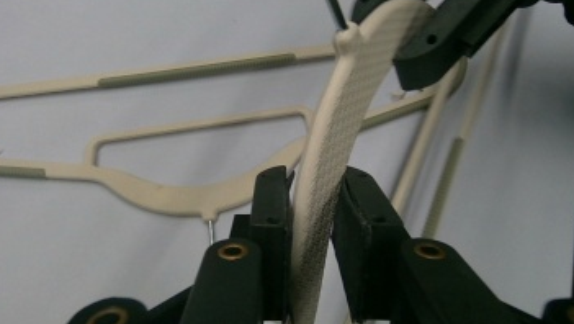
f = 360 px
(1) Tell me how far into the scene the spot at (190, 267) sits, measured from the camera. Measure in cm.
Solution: 19.3 cm
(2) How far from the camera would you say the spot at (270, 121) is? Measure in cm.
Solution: 24.9 cm
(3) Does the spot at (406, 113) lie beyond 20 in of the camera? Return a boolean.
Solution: false
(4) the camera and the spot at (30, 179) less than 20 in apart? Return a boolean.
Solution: true
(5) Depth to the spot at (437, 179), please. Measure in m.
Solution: 0.225 m
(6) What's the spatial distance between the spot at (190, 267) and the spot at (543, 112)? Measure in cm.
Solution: 25.9 cm
